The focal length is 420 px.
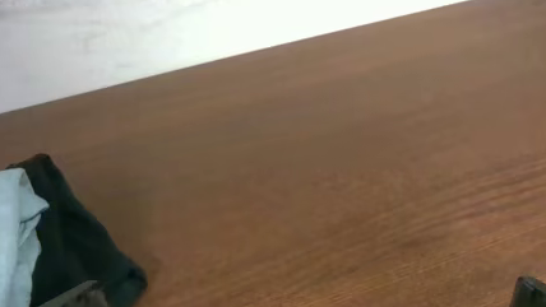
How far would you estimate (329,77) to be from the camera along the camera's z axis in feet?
1.71

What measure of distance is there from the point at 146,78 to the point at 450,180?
17.36 inches

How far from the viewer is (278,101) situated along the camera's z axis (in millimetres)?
493

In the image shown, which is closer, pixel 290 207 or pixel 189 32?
pixel 290 207

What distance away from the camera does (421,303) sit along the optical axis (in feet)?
0.84

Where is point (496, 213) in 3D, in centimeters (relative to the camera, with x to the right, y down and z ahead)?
(17.3, 4.6, 30.3)

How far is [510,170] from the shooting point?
1.105 ft

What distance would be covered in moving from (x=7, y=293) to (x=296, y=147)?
0.848 feet

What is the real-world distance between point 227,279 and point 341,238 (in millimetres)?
88

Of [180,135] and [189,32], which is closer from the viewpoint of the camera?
[180,135]

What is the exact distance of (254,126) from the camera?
0.46 metres

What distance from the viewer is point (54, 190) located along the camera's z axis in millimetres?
329

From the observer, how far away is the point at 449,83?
1.525 feet

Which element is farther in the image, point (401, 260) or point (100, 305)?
point (401, 260)

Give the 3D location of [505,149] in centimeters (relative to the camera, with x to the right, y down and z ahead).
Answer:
(21.3, -0.4, 35.9)

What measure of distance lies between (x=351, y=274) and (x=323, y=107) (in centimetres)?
22.8

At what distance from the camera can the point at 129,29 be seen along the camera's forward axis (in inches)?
22.45

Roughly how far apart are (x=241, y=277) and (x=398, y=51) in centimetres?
39.1

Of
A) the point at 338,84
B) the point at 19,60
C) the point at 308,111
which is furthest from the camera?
the point at 19,60

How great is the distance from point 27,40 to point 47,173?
29.4 cm

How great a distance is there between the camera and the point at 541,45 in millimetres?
507

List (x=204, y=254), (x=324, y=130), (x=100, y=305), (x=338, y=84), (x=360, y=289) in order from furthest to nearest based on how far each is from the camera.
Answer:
(x=338, y=84) > (x=324, y=130) > (x=204, y=254) > (x=360, y=289) > (x=100, y=305)

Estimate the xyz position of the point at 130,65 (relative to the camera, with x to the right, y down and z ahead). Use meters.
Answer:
(-0.196, -0.122, 0.596)
